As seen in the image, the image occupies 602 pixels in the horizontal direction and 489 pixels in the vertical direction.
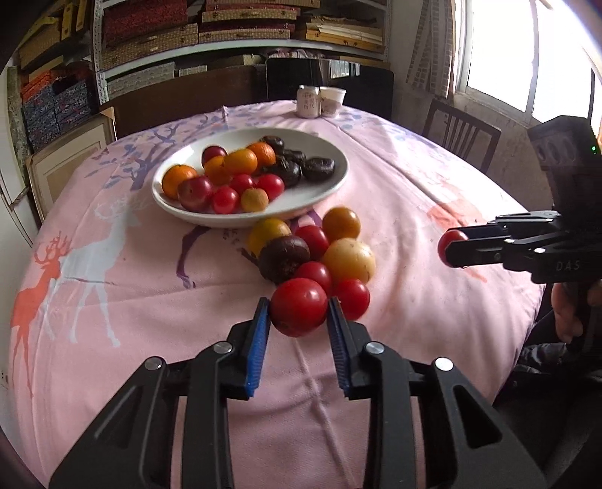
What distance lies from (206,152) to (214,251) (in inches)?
6.33

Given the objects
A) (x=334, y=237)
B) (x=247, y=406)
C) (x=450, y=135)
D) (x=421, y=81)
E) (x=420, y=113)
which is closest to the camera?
(x=247, y=406)

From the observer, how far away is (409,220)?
25.5 centimetres

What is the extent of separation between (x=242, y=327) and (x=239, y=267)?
0.107 metres

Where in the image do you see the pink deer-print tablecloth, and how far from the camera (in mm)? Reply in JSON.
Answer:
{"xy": [113, 301], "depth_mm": 157}

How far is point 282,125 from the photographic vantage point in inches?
19.71

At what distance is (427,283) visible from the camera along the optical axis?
0.188 meters

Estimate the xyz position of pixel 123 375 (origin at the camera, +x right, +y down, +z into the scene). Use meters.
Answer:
(-0.128, 0.094, 0.114)

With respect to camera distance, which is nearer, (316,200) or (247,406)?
(247,406)

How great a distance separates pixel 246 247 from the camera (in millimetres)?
216

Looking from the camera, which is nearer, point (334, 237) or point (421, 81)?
point (334, 237)

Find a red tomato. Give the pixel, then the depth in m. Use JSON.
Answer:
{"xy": [299, 307], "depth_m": 0.109}

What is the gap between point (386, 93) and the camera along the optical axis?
4.338ft

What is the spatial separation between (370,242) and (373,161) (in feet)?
0.701

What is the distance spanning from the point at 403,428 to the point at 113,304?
22.6 cm

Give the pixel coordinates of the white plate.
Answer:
[327,188]

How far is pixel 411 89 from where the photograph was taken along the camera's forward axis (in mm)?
1254

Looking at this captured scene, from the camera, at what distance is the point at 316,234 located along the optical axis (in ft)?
0.648

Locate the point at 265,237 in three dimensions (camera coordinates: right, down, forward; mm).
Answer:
(-26, -8, 187)

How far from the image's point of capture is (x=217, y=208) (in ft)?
0.726
